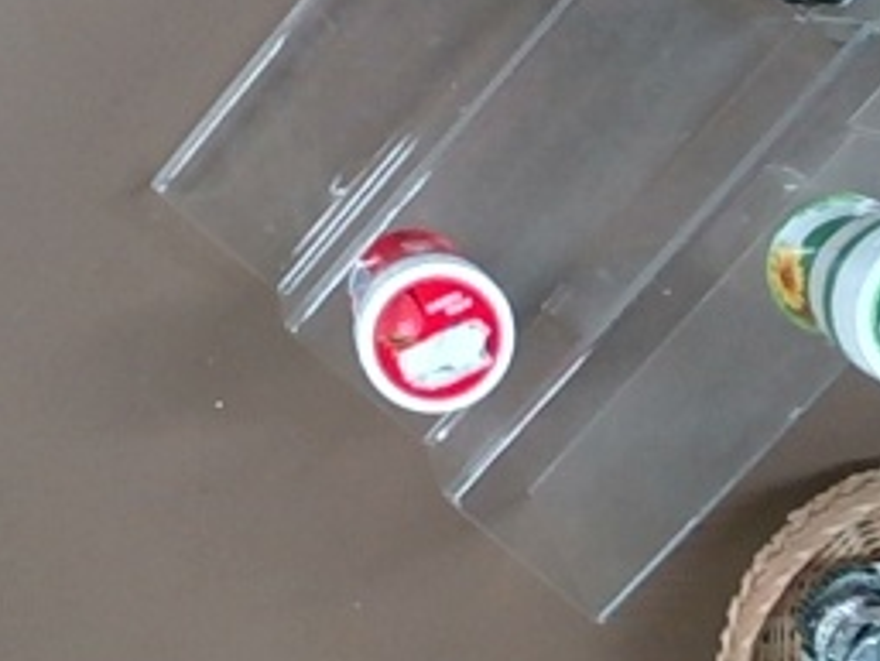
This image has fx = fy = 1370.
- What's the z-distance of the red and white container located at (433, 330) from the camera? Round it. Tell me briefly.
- Close to 16 inches.
